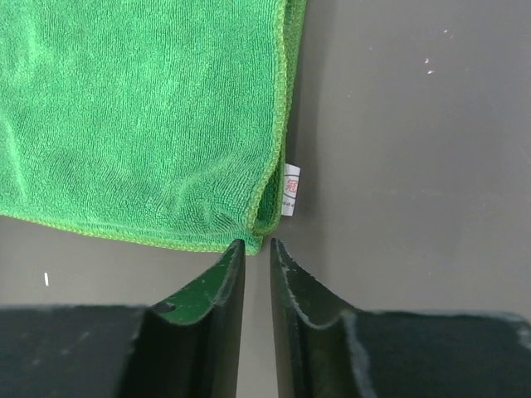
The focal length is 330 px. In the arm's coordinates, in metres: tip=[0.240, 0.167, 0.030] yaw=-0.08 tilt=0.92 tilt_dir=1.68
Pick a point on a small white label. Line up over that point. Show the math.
Small white label: pixel (292, 172)
Where the gripper would land: (262, 243)
Gap right in the picture ≈ 0.013 m
Gap up in the picture ≈ 0.036 m
Picture right, in the arm's axes = (cos(yaw), sin(yaw)) = (cos(-0.08), sin(-0.08)) = (0.997, -0.080)
Picture up, in the arm's axes = (-sin(yaw), cos(yaw)) = (0.080, 0.997)
Move = gap right · picture right + gap up · picture up = 0.013 · (0.997, -0.080) + 0.036 · (0.080, 0.997) = (0.016, 0.035) m
Goal = tip + move = (0.240, 0.167) + (0.016, 0.035) = (0.256, 0.202) m
Length of the move = √(0.016² + 0.035²) = 0.038 m
Already lined up (within 0.02 m)? 0.038 ≥ 0.02, so no
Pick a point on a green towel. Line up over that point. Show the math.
Green towel: pixel (144, 108)
Where the gripper would land: (262, 243)
Gap right in the picture ≈ -0.067 m
Gap up in the picture ≈ 0.071 m
Picture right, in the arm's axes = (cos(yaw), sin(yaw)) = (cos(-0.08), sin(-0.08)) = (0.997, -0.080)
Picture up, in the arm's axes = (-sin(yaw), cos(yaw)) = (0.080, 0.997)
Move = gap right · picture right + gap up · picture up = -0.067 · (0.997, -0.080) + 0.071 · (0.080, 0.997) = (-0.061, 0.076) m
Goal = tip + move = (0.240, 0.167) + (-0.061, 0.076) = (0.179, 0.243) m
Length of the move = √((-0.061)² + 0.076²) = 0.097 m
Already lined up (within 0.02 m)? 0.097 ≥ 0.02, so no
